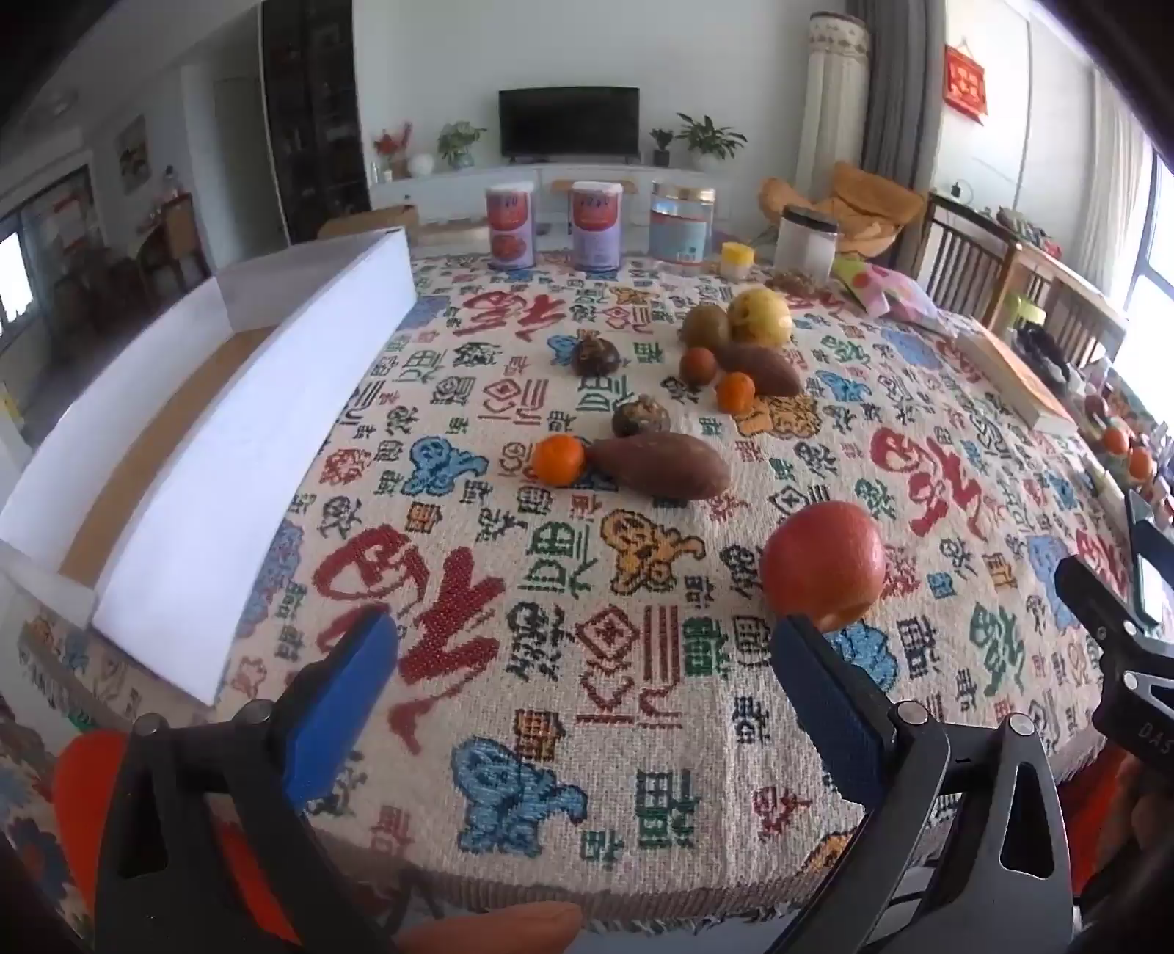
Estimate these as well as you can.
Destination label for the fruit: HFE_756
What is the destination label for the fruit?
The destination label for the fruit is HFE_756.
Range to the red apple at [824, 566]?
17.9 centimetres.
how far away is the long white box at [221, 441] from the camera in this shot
19.7 centimetres.
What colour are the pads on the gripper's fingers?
The pads on the gripper's fingers are blue.
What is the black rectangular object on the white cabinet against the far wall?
A television
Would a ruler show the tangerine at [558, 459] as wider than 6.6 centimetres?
No.
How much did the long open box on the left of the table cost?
I can't tell from the photo how much the box cost.
